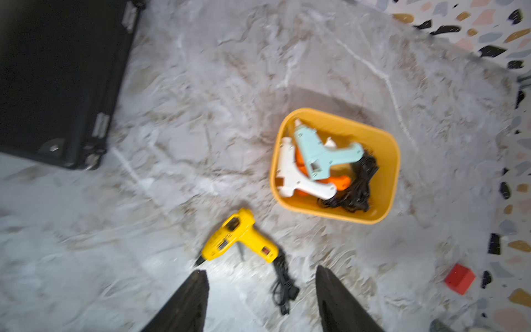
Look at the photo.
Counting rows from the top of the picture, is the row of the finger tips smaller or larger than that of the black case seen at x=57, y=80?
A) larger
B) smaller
A
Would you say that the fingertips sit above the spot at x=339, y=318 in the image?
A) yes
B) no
A
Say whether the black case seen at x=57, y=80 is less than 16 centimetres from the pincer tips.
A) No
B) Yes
A
